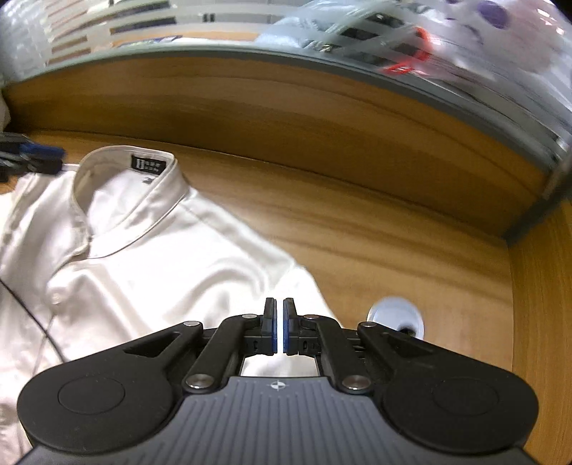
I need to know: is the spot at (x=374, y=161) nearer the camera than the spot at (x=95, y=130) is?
Yes.

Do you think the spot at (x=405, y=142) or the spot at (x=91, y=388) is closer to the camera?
spot at (x=91, y=388)

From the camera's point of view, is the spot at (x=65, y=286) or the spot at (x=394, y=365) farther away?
spot at (x=65, y=286)

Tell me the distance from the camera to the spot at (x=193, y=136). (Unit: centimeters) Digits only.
31.0

